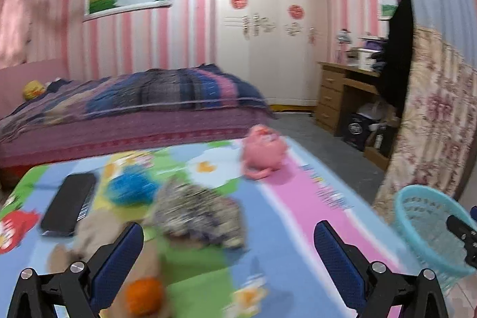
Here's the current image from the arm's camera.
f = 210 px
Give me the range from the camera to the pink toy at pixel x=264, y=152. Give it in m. It's about 0.365 m away.
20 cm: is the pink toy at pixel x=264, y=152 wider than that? No
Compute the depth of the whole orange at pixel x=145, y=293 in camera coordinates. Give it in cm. Roughly 15.8 cm from the viewpoint.
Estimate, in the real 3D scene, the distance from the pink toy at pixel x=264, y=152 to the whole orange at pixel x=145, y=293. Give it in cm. It comes to 28.8 cm.
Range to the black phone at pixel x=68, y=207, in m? Approximately 0.263 m.
